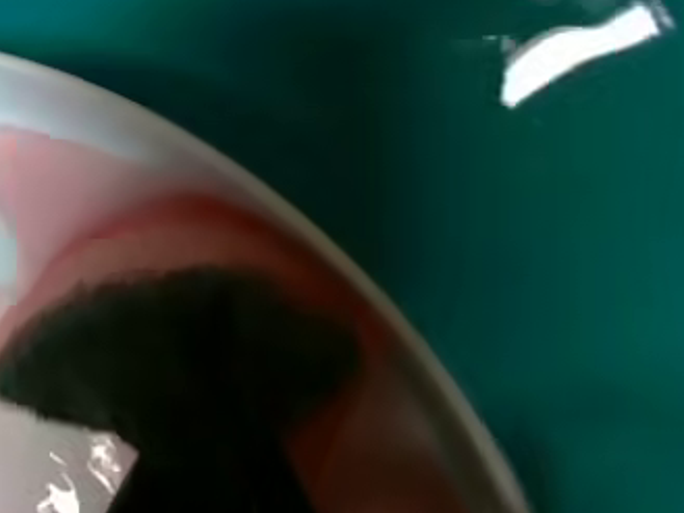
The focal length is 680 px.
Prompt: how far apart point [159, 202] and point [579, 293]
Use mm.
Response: 56 mm

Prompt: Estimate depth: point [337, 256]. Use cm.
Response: 9.3 cm

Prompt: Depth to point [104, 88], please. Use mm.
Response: 89 mm

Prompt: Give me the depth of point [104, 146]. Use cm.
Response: 8.9 cm

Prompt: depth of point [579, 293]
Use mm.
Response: 95 mm

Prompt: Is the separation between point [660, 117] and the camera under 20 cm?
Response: yep

